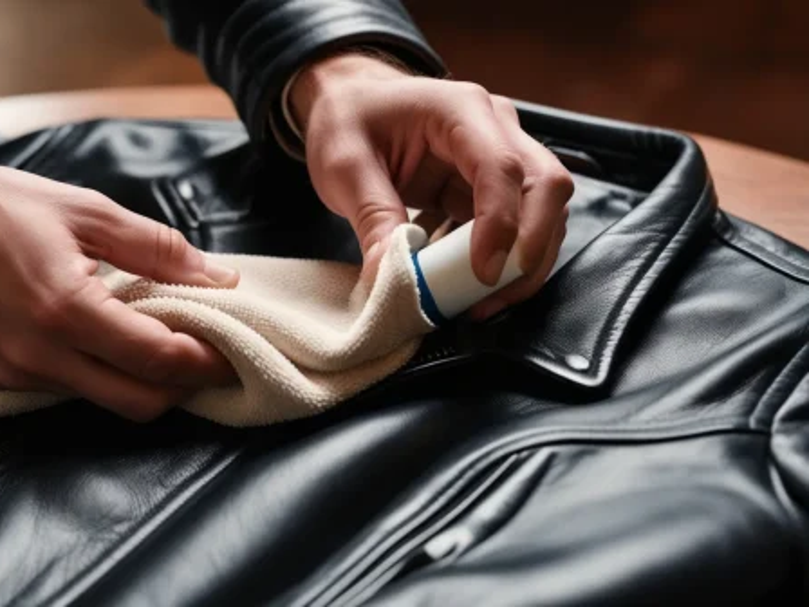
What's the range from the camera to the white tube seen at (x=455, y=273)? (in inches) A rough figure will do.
34 inches
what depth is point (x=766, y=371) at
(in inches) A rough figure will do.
33 inches
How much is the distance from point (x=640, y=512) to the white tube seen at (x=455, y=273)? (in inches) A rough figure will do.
6 inches
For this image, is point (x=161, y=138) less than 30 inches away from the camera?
no
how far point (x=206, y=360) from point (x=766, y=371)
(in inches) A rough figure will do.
11 inches
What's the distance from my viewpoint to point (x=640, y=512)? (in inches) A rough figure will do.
30 inches
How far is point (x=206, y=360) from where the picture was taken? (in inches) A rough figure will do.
34 inches
